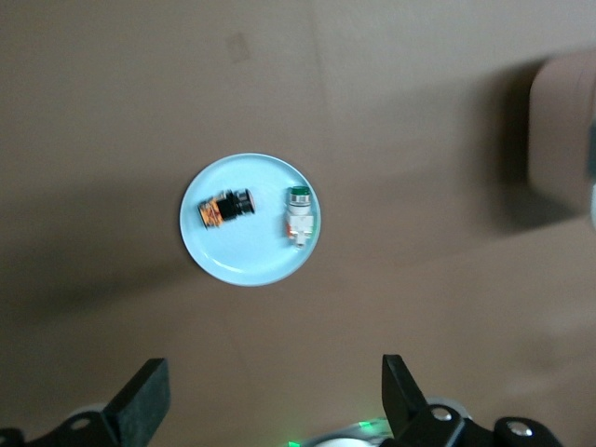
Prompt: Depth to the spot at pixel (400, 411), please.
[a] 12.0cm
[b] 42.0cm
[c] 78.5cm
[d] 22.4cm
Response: [a] 12.0cm

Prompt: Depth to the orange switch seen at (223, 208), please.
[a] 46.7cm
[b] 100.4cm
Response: [a] 46.7cm

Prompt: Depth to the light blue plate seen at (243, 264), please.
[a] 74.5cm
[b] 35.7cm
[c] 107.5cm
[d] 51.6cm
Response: [d] 51.6cm

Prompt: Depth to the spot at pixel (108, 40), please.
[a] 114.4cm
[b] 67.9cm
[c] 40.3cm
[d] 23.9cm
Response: [c] 40.3cm

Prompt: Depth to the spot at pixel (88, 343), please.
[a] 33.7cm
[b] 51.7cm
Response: [b] 51.7cm

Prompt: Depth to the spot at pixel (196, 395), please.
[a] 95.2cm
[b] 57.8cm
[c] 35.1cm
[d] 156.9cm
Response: [b] 57.8cm

